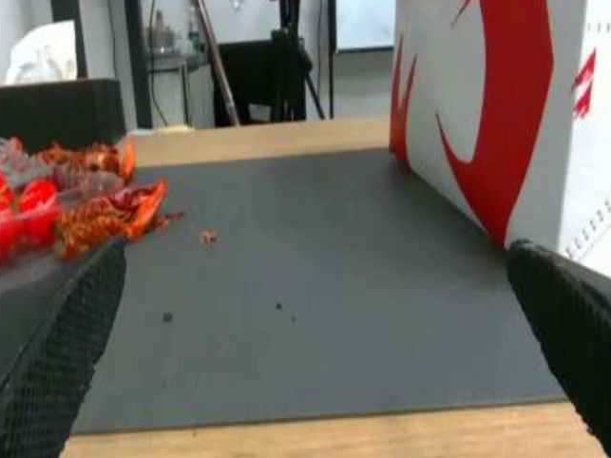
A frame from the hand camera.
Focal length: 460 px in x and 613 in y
* **less depth (the surface at (129, 112) vs the surface at (474, 269)):** surface at (474, 269)
* **the bag near (579, 28) distance from lens (inches):** 8.4
* **measured depth of the surface at (380, 308) (inches):** 9.8
* **range the surface at (129, 112) to the dark box near (32, 108) (inches):** 27.8
